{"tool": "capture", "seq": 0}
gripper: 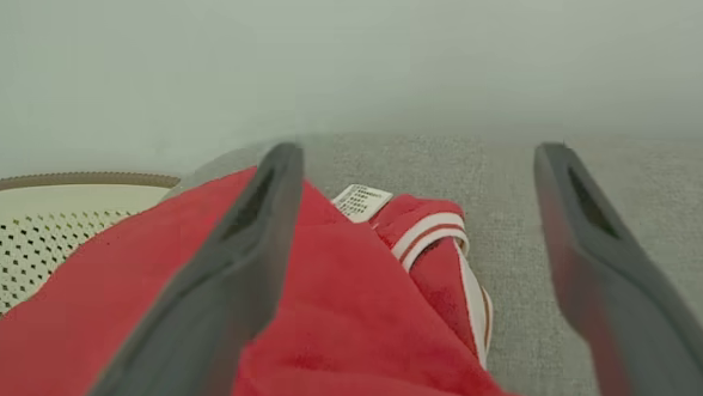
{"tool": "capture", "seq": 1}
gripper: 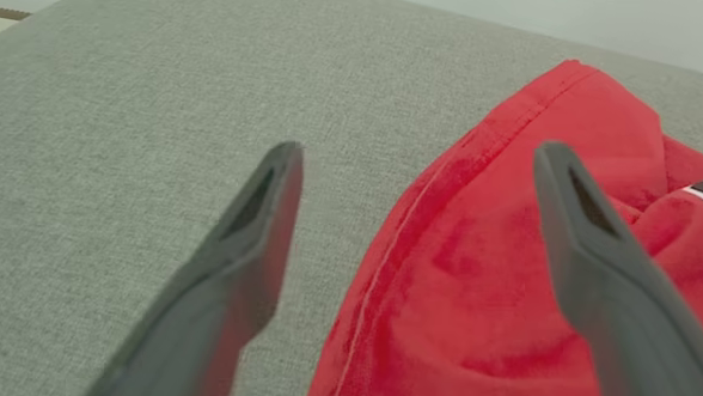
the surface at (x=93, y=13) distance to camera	37 cm
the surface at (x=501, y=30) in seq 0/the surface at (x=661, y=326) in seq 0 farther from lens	the surface at (x=501, y=30) in seq 0
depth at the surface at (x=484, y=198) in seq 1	24 cm
